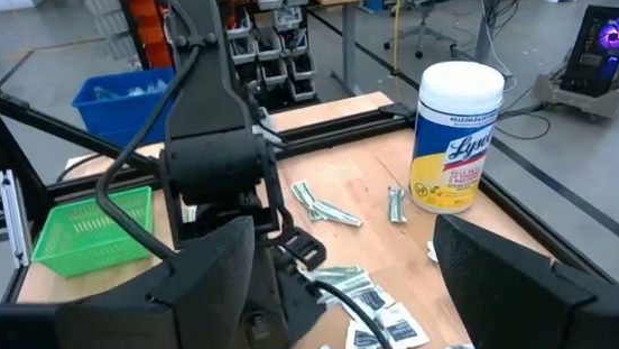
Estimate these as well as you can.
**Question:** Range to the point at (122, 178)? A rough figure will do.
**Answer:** around 677 millimetres

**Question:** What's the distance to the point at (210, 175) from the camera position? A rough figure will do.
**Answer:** around 252 millimetres

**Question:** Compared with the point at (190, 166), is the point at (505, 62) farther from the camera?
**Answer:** yes

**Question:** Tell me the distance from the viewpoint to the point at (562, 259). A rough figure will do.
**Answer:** around 486 millimetres

